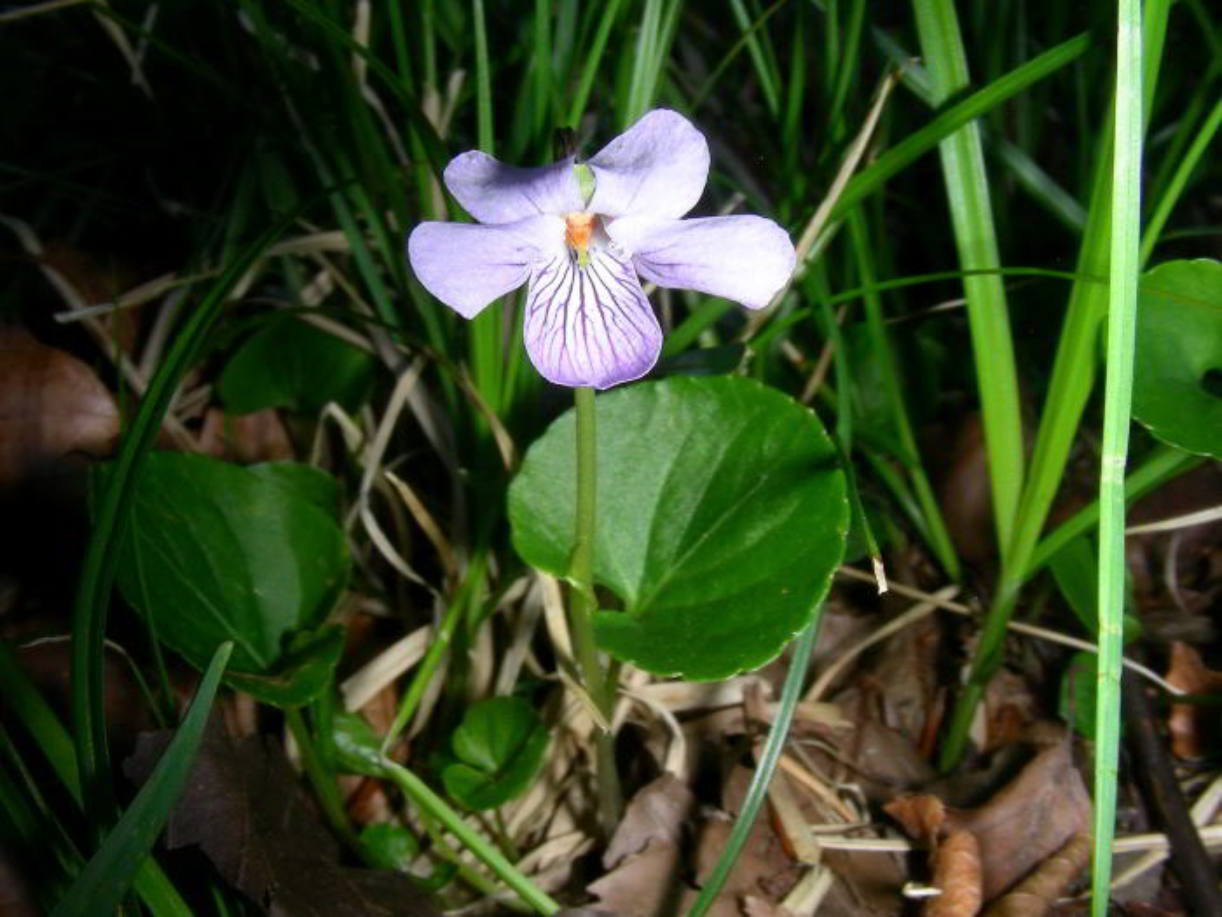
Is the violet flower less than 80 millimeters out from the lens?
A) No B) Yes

A

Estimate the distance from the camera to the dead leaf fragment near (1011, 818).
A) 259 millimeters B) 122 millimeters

B

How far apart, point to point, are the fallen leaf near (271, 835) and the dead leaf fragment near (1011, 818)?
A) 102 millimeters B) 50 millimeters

B

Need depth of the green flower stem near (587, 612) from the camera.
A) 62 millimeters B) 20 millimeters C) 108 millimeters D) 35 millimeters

C

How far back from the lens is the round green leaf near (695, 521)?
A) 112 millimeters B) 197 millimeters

A

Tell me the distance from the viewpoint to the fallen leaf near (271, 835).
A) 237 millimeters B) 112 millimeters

B

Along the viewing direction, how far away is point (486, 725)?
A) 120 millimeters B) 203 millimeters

A

